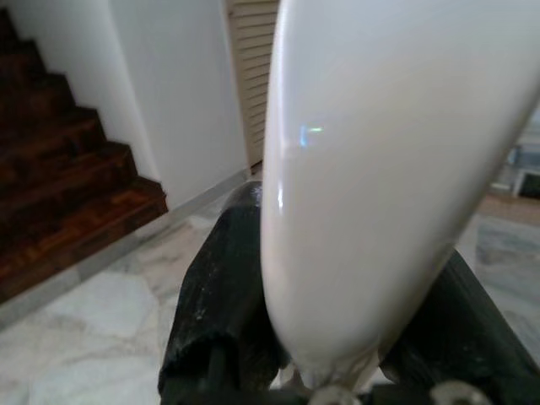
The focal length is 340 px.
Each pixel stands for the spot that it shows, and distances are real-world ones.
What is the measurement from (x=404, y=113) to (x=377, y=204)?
0.60 inches

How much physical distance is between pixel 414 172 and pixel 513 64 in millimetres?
20

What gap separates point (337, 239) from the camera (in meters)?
0.06

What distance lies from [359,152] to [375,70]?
13 millimetres

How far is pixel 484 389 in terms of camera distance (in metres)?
0.06

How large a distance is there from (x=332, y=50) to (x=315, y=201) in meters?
0.03

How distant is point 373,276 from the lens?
62 mm

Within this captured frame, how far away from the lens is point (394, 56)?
0.05m

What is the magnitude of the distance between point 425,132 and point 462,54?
1.2cm

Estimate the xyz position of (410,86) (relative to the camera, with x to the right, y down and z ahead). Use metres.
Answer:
(0.021, -0.017, 0.052)

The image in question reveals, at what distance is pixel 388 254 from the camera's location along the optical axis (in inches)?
2.38

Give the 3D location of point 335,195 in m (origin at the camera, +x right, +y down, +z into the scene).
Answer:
(0.011, -0.001, 0.059)

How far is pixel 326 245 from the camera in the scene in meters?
0.06

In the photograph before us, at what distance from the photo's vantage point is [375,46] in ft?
0.17

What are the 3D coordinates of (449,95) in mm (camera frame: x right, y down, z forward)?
(27, -15, 51)

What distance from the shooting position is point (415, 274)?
6.2 cm

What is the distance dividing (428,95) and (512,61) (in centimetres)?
1.2

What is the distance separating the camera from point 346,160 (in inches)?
2.24
